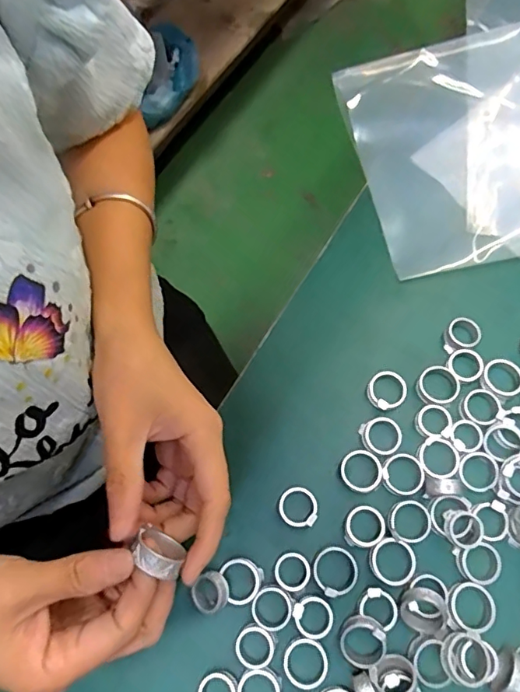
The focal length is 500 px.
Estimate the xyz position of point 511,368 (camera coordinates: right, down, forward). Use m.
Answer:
(0.179, 0.016, 0.357)

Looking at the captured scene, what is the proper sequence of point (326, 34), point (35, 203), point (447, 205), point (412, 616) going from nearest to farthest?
point (35, 203), point (412, 616), point (447, 205), point (326, 34)

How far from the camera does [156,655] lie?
30.7 cm

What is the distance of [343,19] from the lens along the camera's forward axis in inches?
56.67

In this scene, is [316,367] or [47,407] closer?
[47,407]

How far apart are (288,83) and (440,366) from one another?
1.364 meters

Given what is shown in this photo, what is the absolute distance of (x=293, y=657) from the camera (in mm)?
302

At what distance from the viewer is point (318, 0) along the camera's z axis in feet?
4.752

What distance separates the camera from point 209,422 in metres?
0.259

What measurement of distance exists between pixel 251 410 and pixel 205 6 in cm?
124.1

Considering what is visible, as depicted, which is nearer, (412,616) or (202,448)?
(202,448)

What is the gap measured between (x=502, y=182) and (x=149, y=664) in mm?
436

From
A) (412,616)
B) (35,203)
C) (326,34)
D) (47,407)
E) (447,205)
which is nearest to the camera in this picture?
(35,203)

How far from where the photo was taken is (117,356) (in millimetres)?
267

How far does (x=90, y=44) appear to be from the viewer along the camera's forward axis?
24.3 cm

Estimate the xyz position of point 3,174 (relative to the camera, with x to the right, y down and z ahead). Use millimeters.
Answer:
(-102, -68, 199)

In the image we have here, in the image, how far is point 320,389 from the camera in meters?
0.361

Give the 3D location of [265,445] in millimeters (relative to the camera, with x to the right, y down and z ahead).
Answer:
(4, 69, 347)

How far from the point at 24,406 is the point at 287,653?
0.702 feet

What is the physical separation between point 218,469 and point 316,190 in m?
1.200

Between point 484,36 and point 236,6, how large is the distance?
3.165 ft

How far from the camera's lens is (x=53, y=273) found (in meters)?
0.221
